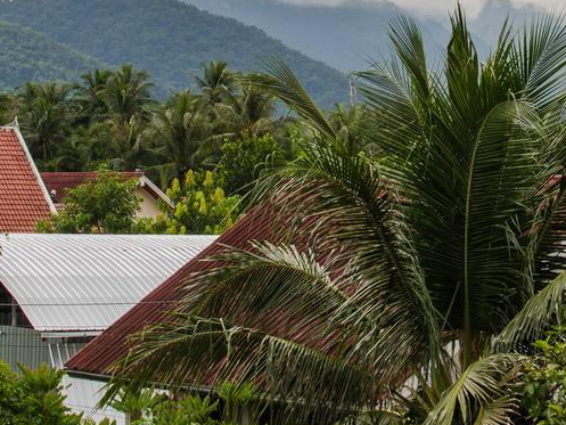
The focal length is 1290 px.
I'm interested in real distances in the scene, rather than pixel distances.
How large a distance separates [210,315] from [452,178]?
7.51 feet

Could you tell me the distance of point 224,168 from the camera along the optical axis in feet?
143

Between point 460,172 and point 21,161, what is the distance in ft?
102

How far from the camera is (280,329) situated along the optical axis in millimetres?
10221

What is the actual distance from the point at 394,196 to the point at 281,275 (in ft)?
3.60

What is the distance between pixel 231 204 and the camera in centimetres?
3869

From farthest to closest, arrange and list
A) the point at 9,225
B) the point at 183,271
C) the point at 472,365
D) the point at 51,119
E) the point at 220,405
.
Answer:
the point at 51,119
the point at 9,225
the point at 183,271
the point at 220,405
the point at 472,365

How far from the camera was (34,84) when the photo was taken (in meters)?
79.7

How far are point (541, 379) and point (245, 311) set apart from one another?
8.66 ft

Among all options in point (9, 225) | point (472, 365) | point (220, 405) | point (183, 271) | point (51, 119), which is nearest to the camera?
point (472, 365)

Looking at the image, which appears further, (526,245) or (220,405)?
(220,405)

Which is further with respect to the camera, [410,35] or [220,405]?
[220,405]

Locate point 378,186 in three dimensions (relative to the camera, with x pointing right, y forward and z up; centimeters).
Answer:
(75, 1007, 20)

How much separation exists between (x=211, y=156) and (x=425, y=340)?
163 feet

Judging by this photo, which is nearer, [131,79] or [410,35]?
[410,35]

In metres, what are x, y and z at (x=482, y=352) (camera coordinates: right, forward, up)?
(1.51, 9.85, -1.06)

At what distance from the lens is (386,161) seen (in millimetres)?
10108

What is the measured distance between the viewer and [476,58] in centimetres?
963

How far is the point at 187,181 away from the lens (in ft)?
144

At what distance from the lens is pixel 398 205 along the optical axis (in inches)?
394

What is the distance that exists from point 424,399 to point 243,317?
161 cm

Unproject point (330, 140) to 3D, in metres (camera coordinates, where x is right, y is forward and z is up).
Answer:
(0.37, 9.92, 0.55)

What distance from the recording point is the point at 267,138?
4109cm
